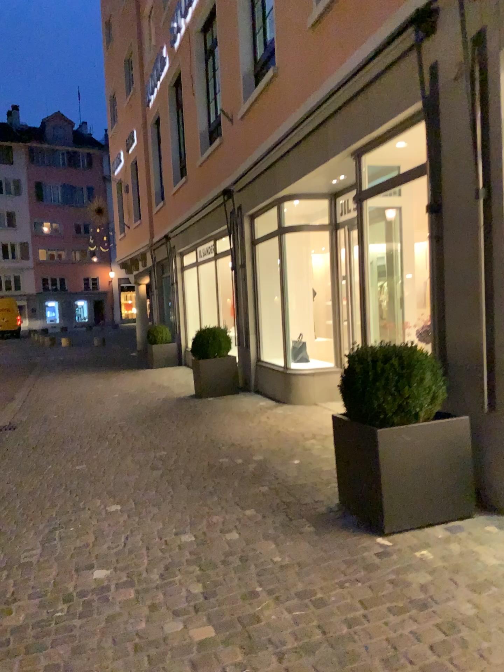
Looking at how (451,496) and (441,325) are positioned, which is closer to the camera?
(451,496)

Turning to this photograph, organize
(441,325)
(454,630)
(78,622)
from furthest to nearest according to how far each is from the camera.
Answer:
(441,325)
(78,622)
(454,630)

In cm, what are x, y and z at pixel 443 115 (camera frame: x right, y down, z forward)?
(122, -135, 352)

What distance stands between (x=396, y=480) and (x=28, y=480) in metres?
3.15

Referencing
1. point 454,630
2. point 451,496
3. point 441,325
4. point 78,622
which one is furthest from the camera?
point 441,325

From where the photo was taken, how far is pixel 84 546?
3260mm

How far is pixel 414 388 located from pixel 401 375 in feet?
0.34

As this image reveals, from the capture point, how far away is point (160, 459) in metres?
4.95

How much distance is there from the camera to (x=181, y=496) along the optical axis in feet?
13.0

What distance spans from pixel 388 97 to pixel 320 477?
9.48ft

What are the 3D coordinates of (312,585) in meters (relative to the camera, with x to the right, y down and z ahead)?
(0.29, 1.20, 2.60)

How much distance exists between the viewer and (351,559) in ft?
9.27

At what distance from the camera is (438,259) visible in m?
3.61

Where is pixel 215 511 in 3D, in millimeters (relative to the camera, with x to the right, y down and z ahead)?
(-232, 1192, 3617)

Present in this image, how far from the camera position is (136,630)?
232cm

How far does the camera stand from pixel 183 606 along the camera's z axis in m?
2.50

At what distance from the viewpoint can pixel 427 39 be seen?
12.1 feet

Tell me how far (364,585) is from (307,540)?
23.0 inches

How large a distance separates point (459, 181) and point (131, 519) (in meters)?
2.97

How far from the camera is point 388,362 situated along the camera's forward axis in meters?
3.23

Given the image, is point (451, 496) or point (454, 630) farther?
point (451, 496)

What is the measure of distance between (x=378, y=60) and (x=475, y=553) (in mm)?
3544
